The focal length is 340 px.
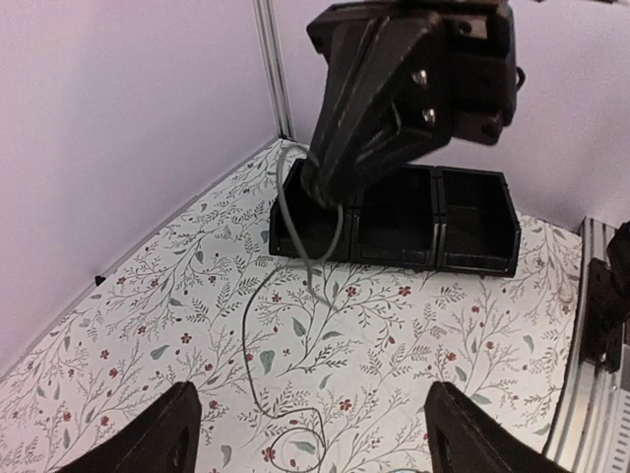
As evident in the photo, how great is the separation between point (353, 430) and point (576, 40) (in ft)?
2.07

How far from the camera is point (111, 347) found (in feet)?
1.41

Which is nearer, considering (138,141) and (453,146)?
(138,141)

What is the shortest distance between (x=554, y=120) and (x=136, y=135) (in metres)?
0.74

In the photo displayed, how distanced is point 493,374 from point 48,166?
0.70m

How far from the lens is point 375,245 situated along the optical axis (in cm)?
50.5

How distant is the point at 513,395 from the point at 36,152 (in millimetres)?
739

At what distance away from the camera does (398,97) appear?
0.446 feet

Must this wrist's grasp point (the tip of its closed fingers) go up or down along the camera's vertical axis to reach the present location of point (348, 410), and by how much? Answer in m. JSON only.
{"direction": "down", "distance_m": 0.151}

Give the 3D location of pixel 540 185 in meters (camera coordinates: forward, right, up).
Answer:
(0.538, 0.439, 0.088)

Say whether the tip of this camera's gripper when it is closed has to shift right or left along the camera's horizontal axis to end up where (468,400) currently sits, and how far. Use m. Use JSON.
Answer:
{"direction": "right", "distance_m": 0.042}

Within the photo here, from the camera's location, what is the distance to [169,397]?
7.9 cm

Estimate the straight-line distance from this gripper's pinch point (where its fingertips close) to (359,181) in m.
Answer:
0.08

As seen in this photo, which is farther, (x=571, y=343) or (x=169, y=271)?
(x=169, y=271)

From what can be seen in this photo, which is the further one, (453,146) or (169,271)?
(453,146)

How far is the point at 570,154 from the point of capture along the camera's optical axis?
0.47 m

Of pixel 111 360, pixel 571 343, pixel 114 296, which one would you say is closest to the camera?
pixel 571 343

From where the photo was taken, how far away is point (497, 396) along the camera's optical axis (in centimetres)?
32.4

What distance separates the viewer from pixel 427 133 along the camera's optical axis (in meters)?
0.14

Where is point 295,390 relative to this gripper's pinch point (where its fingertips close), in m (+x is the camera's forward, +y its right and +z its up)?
(0.275, -0.020, -0.137)

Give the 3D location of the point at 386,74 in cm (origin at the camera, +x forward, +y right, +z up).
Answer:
(11.3, 2.8, 5.8)

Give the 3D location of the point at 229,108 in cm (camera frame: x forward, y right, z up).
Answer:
(68.8, -18.0, 26.9)

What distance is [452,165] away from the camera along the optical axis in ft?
2.07

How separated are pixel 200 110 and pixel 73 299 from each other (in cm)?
44.3

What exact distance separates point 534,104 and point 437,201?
264mm

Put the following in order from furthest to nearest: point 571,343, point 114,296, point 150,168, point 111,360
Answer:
point 150,168 > point 114,296 > point 111,360 > point 571,343

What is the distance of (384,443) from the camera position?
0.31 meters
